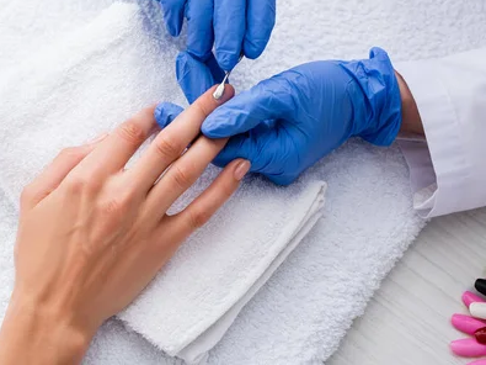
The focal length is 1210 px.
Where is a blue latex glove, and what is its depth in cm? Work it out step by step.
Location: (303, 112)
Edges: (160, 125), (399, 95)
Size in the image = √((399 − 160)² + (125 − 95)²) = 241 px
Actual size ≈ 18.4 cm
Depth = focal length × actual size ÷ size in the image = 1210 × 18.4 ÷ 241 = 92.4 cm
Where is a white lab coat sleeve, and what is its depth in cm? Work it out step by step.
Location: (448, 132)
Edges: (447, 213), (450, 56)
Size in the image = √((450 − 447)² + (213 − 56)²) = 157 px
Actual size ≈ 12.6 cm
Depth = focal length × actual size ÷ size in the image = 1210 × 12.6 ÷ 157 = 97.1 cm
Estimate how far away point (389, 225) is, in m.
0.974
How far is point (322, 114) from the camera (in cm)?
92.5
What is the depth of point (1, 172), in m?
0.926
